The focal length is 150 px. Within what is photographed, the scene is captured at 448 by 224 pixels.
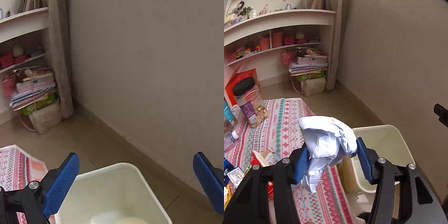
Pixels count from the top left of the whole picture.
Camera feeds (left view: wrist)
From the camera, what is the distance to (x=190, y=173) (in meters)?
0.418

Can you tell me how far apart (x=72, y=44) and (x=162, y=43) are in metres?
0.639

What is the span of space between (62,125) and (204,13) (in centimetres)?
95.9

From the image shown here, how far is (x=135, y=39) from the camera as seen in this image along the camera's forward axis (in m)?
0.419

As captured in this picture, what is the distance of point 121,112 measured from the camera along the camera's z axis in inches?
24.83

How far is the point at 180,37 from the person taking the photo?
29.6cm

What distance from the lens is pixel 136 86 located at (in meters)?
0.499

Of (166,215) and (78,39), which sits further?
(78,39)

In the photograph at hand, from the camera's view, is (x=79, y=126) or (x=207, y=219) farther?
(x=79, y=126)

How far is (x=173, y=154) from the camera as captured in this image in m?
0.464

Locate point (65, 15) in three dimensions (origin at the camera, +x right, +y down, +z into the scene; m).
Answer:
(-0.298, -0.566, 0.714)

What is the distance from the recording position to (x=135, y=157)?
66.3cm

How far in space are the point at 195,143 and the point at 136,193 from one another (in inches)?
8.76

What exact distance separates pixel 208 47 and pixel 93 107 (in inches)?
27.33

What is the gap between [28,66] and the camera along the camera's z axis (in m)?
0.946

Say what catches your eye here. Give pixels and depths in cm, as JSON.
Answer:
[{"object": "white bin", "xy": [129, 193], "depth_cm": 40.4}]

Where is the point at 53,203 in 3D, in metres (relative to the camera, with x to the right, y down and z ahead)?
(-0.036, 0.052, 0.069)

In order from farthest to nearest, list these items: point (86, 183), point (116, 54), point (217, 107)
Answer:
point (116, 54), point (86, 183), point (217, 107)
